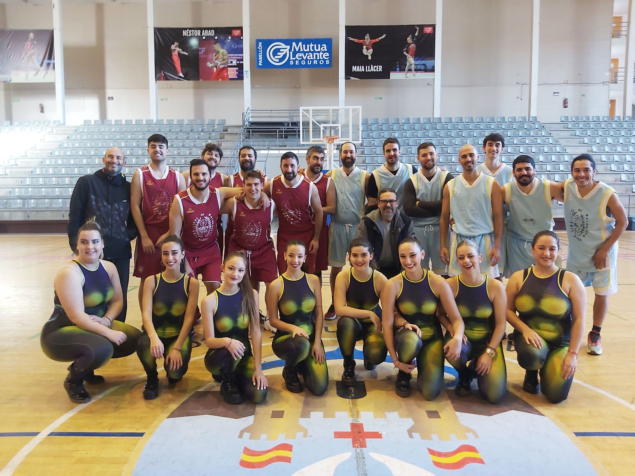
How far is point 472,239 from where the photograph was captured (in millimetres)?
3822

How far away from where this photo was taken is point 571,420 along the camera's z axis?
8.57 ft

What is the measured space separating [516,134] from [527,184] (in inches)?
490

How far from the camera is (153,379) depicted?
2.96 meters

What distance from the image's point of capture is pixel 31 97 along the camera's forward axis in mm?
17688

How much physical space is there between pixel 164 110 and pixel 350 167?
602 inches

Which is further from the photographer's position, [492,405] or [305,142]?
[305,142]

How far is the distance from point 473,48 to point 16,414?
1799 cm

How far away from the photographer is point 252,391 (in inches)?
111

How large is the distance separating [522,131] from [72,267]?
15.1 meters

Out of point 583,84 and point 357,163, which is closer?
point 357,163

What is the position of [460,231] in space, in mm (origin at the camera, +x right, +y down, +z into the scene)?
(1211, -58, 3824)

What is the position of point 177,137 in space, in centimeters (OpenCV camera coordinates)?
(-470, -339, 1516)

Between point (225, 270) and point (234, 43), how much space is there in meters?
14.8

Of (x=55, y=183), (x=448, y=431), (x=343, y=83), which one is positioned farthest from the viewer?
(x=343, y=83)

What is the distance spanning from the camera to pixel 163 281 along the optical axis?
3.12m

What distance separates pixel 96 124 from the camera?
651 inches

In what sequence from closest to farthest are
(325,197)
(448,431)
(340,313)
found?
(448,431), (340,313), (325,197)

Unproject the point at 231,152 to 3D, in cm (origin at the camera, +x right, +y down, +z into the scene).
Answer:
(-281, -278, 1470)

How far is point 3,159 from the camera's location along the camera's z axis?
14406 millimetres

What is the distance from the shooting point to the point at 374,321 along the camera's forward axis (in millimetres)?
3072

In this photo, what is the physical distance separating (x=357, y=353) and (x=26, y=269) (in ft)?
19.6

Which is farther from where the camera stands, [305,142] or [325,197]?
[305,142]
